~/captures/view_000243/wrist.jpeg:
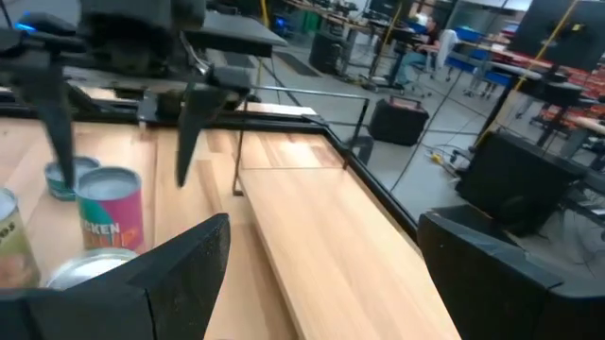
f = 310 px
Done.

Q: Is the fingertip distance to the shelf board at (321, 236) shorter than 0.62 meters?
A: yes
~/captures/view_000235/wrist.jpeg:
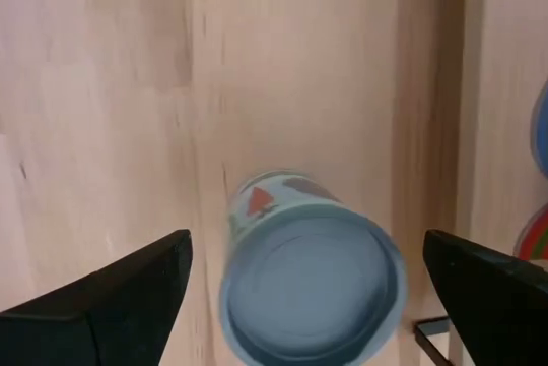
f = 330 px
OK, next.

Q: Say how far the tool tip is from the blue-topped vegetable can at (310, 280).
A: 0.013 meters
